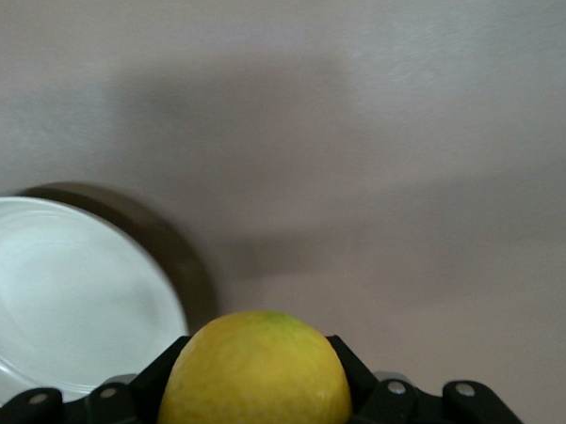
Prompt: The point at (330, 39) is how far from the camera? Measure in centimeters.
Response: Looks like 20.3 centimeters.

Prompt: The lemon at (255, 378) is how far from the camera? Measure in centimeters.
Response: Looks like 10.1 centimeters.

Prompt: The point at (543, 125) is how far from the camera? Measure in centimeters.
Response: Looks like 20.7 centimeters.

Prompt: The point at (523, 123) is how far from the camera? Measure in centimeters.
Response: Looks like 20.8 centimeters.

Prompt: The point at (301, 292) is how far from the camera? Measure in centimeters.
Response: Looks like 25.8 centimeters.

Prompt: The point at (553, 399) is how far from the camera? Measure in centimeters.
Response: Looks like 26.9 centimeters.

